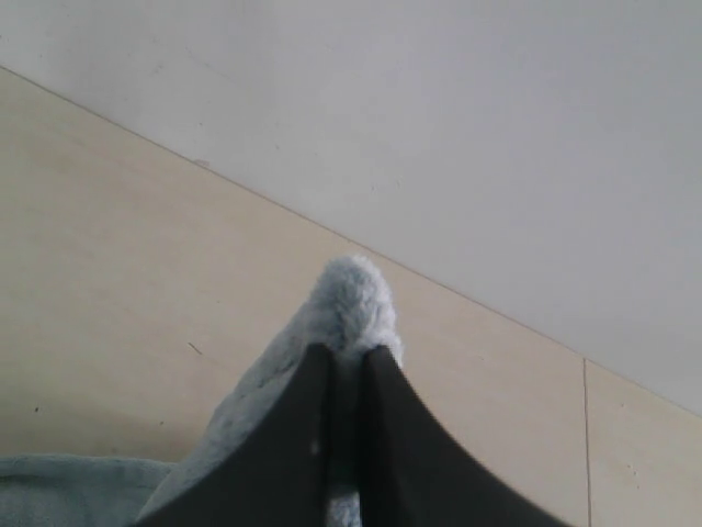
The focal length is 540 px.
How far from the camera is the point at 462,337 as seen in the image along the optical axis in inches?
27.55

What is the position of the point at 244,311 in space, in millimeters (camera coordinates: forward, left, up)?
(608, 118, -81)

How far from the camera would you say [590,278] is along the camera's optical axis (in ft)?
2.16

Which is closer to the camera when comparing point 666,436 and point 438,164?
point 438,164

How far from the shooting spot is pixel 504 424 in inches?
25.22

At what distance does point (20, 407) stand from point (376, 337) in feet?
1.57

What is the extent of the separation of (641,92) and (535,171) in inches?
4.90

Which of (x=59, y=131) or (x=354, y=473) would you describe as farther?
(x=59, y=131)

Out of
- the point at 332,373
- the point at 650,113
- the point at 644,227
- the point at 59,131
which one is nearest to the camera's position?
the point at 332,373

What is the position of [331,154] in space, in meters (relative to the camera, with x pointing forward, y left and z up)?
(0.647, 0.020, 0.102)

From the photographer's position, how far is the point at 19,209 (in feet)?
1.93

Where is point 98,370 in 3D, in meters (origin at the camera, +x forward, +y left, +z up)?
(0.516, 0.237, -0.124)

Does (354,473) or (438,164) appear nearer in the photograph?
(354,473)

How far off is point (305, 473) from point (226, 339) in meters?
0.53

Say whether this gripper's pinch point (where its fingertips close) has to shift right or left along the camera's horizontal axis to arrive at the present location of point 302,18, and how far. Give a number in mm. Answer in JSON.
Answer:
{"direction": "left", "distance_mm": 46}

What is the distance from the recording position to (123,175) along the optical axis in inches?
26.33

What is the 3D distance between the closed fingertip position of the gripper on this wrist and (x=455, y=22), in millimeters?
455

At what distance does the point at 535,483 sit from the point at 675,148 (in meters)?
0.38

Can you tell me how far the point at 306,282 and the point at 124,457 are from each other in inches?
10.69

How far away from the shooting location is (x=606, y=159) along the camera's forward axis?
21.55 inches

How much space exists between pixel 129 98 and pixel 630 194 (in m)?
0.59

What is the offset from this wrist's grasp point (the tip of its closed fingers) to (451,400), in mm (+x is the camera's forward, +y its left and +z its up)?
(516, -121, -157)

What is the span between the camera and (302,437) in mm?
79

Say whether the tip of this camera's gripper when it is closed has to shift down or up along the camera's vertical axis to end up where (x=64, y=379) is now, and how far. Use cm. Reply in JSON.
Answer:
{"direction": "down", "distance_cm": 9.7}

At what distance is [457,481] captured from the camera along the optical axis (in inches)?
2.71

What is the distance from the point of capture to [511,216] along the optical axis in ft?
2.07

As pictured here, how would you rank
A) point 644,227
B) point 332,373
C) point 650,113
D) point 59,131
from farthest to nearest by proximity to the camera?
point 59,131 → point 644,227 → point 650,113 → point 332,373
